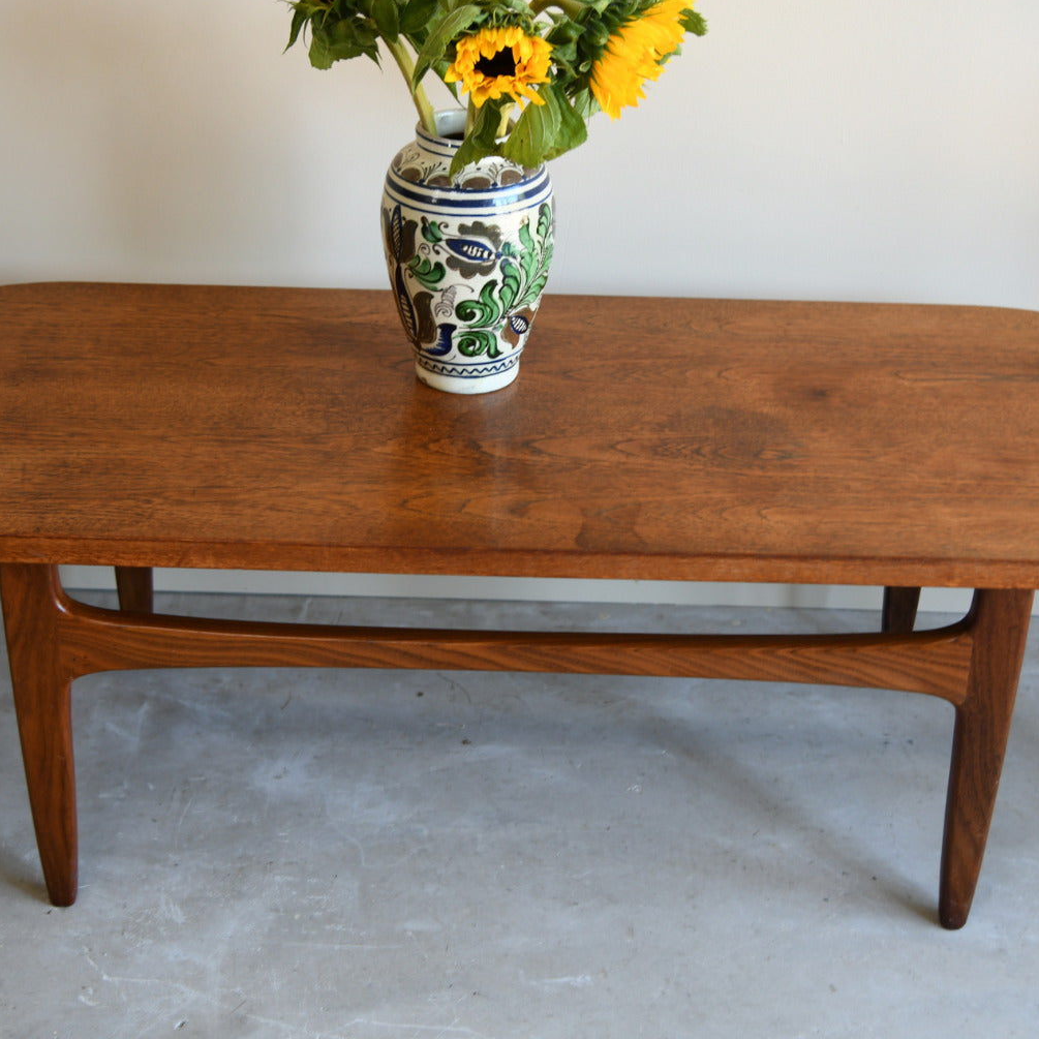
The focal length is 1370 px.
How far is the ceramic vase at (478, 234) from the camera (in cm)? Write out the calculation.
Opposite edges: (457, 108), (457, 392)
Actual size ≈ 30.2 cm
Size in the image = 392 − 108 = 284 px
Distance from the camera = focal length × actual size ÷ size in the image = 1370 × 30.2 ÷ 284 = 145.7 cm
